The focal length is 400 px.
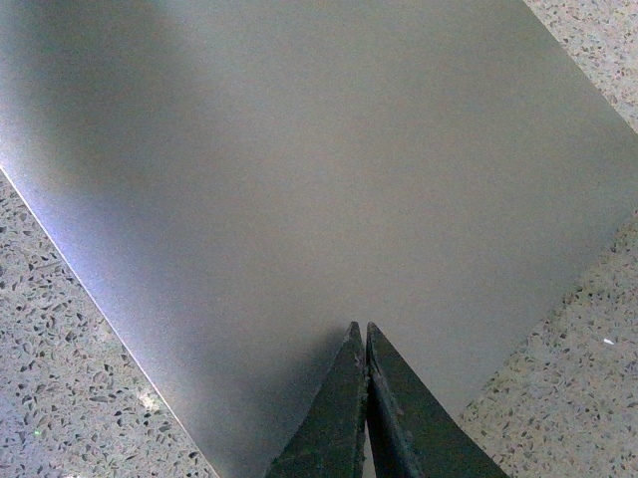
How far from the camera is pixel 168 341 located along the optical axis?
113 mm

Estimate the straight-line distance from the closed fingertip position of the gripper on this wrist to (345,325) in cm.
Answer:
1.2

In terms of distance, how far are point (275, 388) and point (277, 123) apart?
8.0 centimetres

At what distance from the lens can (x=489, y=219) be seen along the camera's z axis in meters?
0.145

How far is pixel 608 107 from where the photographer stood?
181 mm

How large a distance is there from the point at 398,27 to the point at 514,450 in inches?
6.71

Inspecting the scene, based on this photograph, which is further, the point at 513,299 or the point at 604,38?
the point at 604,38

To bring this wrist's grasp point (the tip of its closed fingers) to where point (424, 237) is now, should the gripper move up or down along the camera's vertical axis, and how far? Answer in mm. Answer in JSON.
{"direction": "up", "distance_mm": 25}

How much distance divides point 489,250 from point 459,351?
3.8 cm

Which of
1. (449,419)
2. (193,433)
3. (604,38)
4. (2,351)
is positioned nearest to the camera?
(449,419)

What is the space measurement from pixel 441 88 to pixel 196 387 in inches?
5.35

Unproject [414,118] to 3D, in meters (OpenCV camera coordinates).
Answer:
(0.034, -0.046, 0.144)

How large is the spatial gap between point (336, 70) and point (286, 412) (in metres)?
0.113

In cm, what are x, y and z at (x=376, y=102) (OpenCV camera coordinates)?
(2.0, -5.1, 14.1)

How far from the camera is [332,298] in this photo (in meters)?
0.114

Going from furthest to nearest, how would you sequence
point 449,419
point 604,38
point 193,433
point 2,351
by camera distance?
point 604,38 > point 2,351 > point 193,433 > point 449,419

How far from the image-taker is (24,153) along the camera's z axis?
11.8cm

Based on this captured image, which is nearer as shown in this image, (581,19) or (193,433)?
(193,433)

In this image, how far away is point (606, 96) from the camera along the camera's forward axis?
0.195 meters

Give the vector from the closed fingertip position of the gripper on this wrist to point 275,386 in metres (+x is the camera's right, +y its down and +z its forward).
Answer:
(-0.020, 0.016, 0.005)

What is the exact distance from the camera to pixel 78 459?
0.128 metres

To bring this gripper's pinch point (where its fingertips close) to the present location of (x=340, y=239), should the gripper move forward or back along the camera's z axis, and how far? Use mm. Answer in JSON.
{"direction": "forward", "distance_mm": 20}

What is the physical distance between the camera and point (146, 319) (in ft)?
0.375

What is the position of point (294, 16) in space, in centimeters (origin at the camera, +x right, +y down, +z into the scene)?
(-0.9, -8.1, 14.0)

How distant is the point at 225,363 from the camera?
10.8 centimetres

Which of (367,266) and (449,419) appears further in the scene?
(367,266)

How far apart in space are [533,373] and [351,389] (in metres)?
0.120
